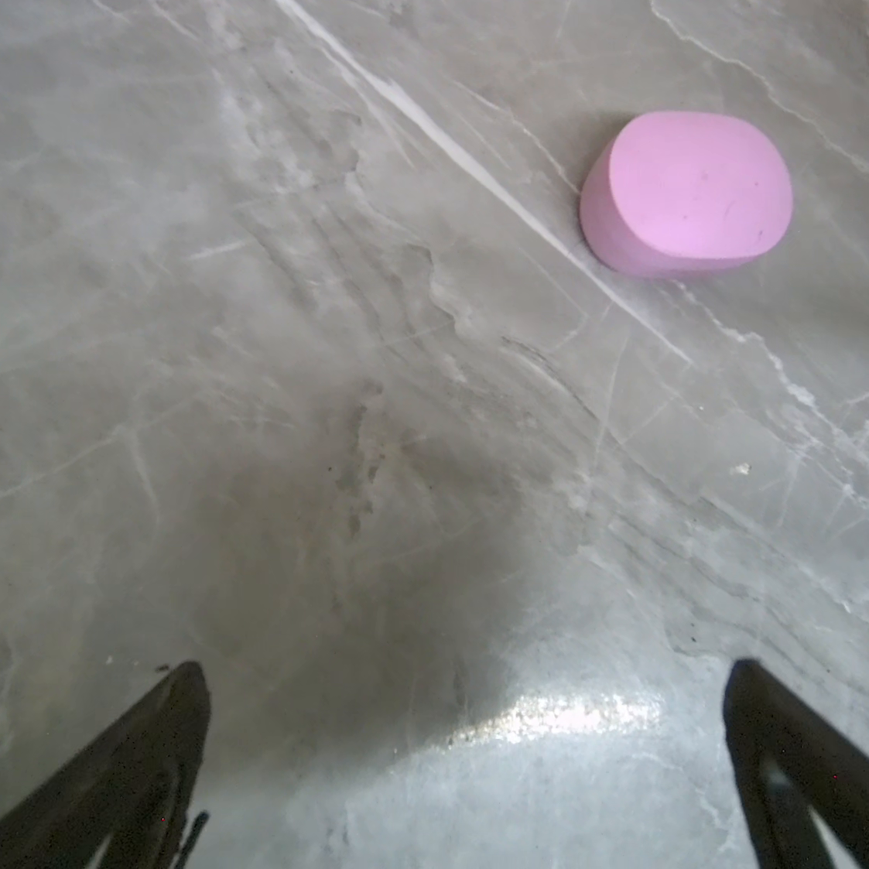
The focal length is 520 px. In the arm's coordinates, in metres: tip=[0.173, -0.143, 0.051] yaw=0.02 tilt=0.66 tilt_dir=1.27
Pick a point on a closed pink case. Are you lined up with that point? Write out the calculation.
Closed pink case: at (684, 194)
Where the gripper would land, going straight down: (417, 634)
Offset right in the picture ≈ 0.068 m
Offset up in the picture ≈ 0.110 m
Picture right, in the arm's axes = (cos(yaw), sin(yaw)) = (cos(0.02), sin(0.02)) = (1.000, 0.020)
Picture up, in the arm's axes = (-sin(yaw), cos(yaw)) = (-0.020, 1.000)
Move = offset right · picture right + offset up · picture up = 0.068 · (1.000, 0.020) + 0.110 · (-0.020, 1.000) = (0.066, 0.111) m
Target = tip + move = (0.173, -0.143) + (0.066, 0.111) = (0.239, -0.032) m
Length of the move = √(0.066² + 0.111²) = 0.129 m
Lined up (within 0.02 m)? 0.129 ≥ 0.02, so no
